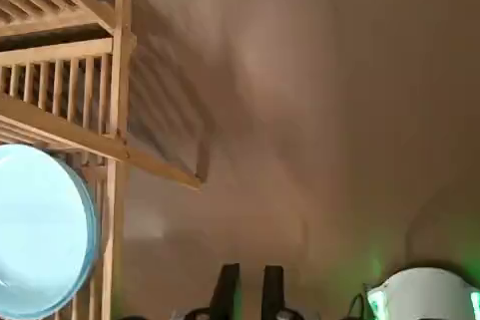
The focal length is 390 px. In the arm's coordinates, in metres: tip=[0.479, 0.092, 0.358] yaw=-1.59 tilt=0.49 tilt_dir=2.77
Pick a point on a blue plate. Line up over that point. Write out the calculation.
Blue plate: pixel (26, 222)
Spot straight below the gripper: (323, 33)
Error right in the picture ≈ -0.316 m
Error up in the picture ≈ -0.178 m
Picture right, in the arm's axes = (cos(yaw), sin(yaw)) = (cos(-1.59), sin(-1.59)) = (-0.019, -1.000)
Picture up, in the arm's axes = (-sin(yaw), cos(yaw)) = (1.000, -0.019)
Move = error right × picture right + error up × picture up = -0.316 × (-0.019, -1.000) + (-0.178) × (1.000, -0.019) = (-0.172, 0.319) m
Target = tip + move = (0.479, 0.092) + (-0.172, 0.319) = (0.307, 0.411) m
Length of the move = √((-0.172)² + 0.319²) = 0.362 m
Lined up already (within 0.02 m)? 0.362 ≥ 0.02, so no
